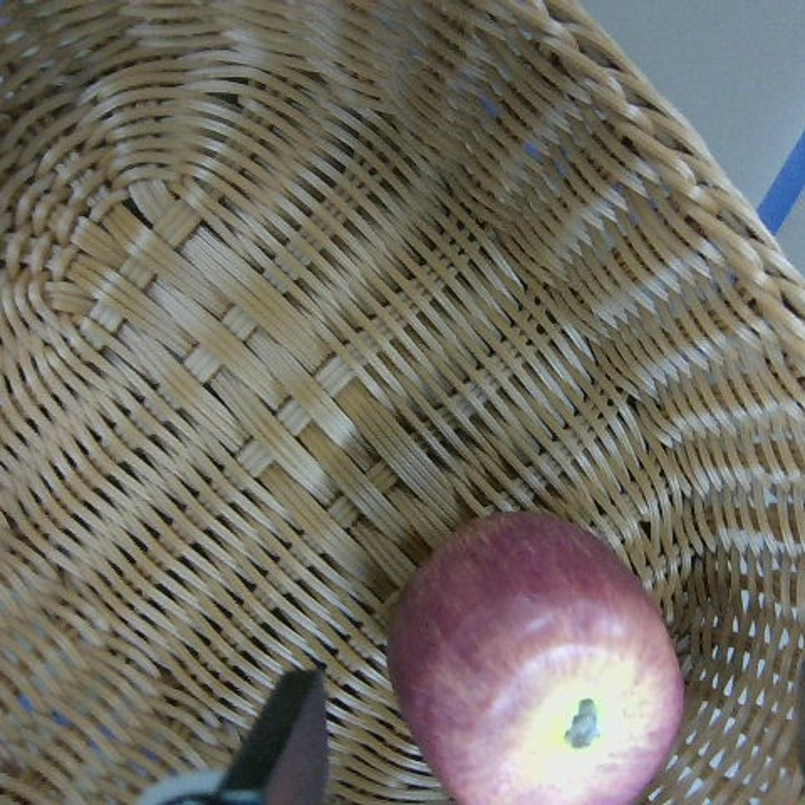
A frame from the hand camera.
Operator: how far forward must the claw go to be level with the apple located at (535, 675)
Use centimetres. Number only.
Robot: 2.7
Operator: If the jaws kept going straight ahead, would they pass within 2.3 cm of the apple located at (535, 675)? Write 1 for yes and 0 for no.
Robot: 1
